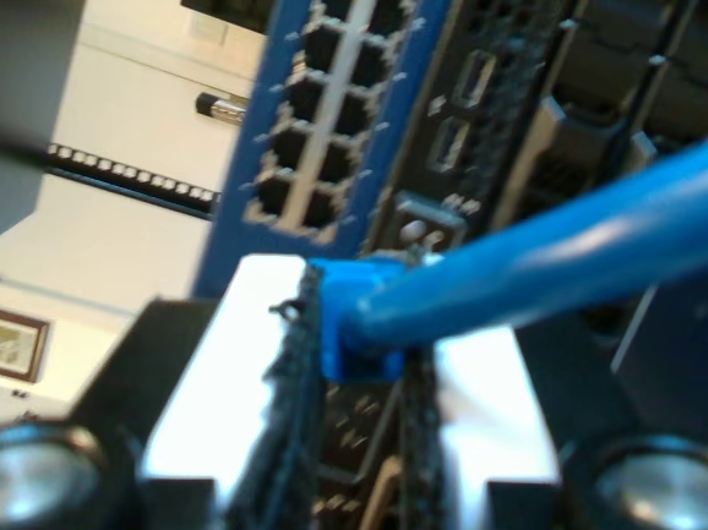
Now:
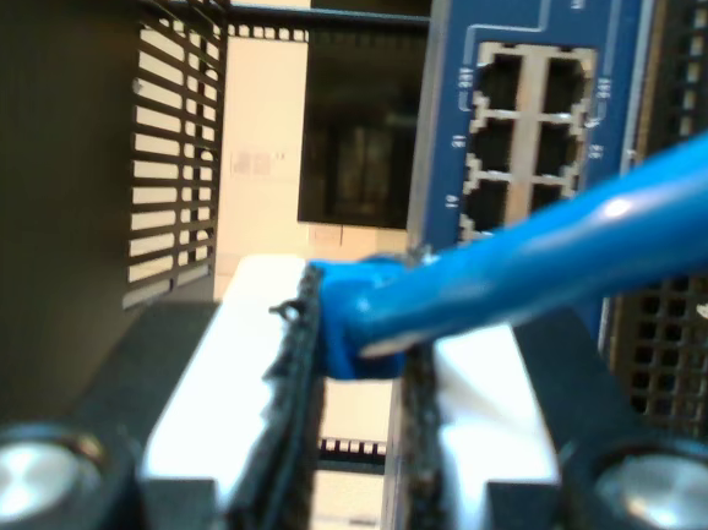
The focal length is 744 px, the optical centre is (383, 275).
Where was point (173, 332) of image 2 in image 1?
on the gripper
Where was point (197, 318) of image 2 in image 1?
on the gripper
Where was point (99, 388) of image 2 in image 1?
on the gripper
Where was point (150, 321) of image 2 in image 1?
on the gripper
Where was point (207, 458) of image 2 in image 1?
on the gripper
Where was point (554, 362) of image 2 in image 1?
on the gripper
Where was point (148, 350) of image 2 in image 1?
on the gripper
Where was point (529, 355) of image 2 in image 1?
on the gripper
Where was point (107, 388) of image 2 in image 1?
on the gripper
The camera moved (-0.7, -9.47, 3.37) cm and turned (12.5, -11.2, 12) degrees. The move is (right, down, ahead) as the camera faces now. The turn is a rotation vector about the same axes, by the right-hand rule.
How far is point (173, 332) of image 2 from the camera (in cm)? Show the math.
Same point in image 1: it moves with the camera, so can't triangulate
Estimated depth: about 8.8 cm
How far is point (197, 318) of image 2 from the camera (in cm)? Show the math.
Same point in image 1: it moves with the camera, so can't triangulate
Estimated depth: about 9.1 cm
